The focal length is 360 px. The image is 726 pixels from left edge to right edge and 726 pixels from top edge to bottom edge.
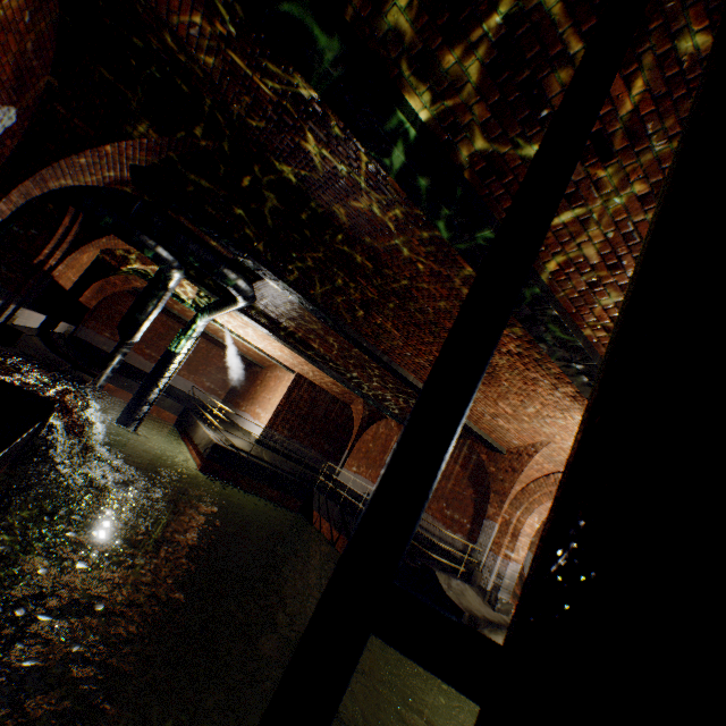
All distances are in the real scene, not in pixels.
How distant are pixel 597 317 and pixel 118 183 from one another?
8.22m

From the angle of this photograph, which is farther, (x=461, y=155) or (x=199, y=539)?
(x=199, y=539)

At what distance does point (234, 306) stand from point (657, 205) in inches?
420

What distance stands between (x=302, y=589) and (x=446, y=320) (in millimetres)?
12251

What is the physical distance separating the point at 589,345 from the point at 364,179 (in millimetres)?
3466

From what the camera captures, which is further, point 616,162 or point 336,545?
point 336,545

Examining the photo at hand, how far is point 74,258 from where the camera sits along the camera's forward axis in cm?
996

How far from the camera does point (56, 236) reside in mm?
8875

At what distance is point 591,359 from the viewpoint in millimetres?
4684

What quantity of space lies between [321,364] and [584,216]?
11.1m

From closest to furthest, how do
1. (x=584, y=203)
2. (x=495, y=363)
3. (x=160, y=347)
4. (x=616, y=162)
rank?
(x=616, y=162) → (x=584, y=203) → (x=495, y=363) → (x=160, y=347)

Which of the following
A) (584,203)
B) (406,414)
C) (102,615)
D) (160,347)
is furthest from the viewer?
(160,347)

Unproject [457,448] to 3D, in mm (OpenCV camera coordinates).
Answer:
(3859, 3489, 14789)

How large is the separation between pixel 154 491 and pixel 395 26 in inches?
771

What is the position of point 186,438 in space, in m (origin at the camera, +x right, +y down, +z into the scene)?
(-8.84, 3.78, 18.19)

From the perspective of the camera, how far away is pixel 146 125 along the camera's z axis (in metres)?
5.26

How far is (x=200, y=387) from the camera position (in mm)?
25234

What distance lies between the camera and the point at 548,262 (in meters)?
3.82

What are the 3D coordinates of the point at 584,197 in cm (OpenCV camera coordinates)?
(192, -143, 314)

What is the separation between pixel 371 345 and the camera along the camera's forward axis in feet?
29.0

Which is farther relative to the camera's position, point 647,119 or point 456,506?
point 456,506

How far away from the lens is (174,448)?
62.2 feet

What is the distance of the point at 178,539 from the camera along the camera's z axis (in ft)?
45.0
